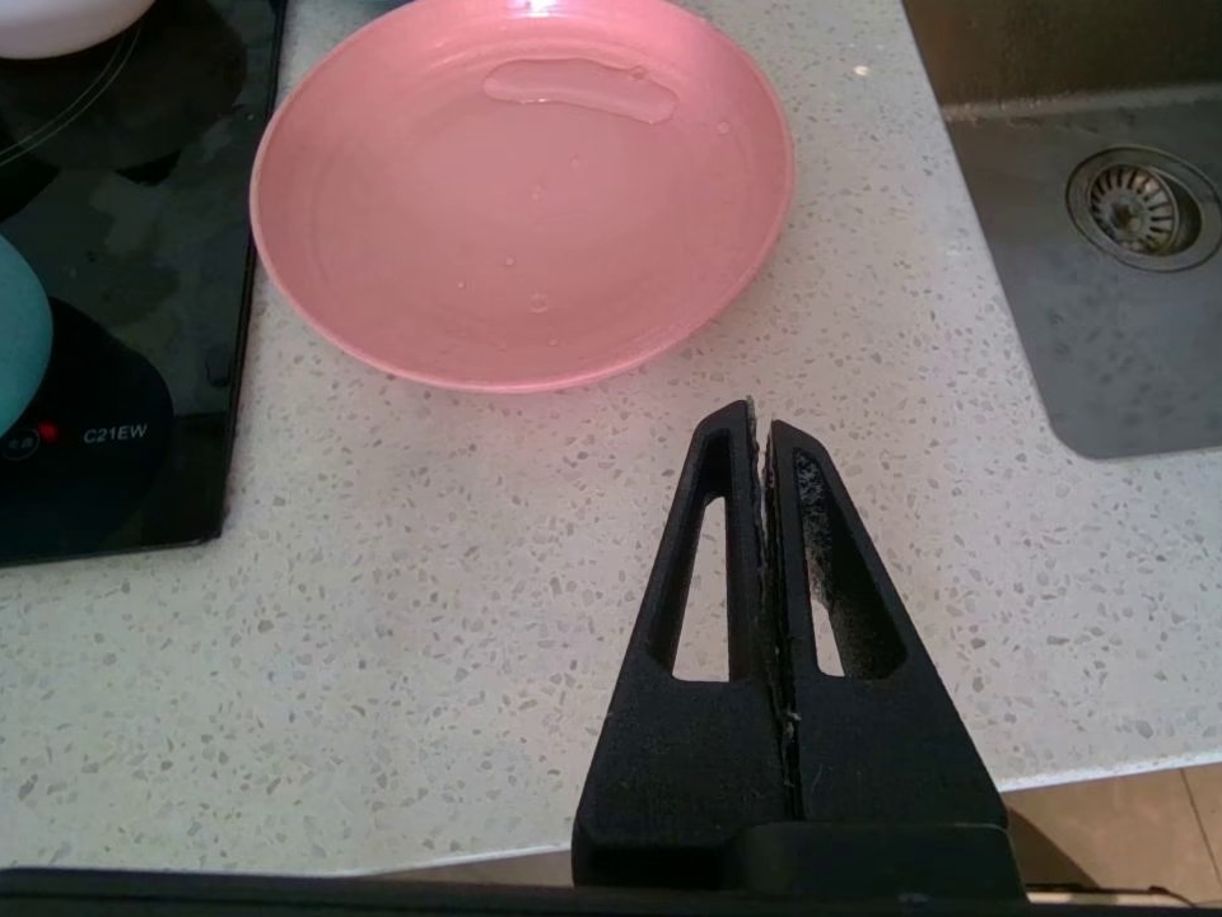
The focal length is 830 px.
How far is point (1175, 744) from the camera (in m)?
0.25
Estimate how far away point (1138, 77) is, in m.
0.63
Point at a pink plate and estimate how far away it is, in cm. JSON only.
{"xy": [517, 191], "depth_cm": 34.7}
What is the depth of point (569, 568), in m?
0.27
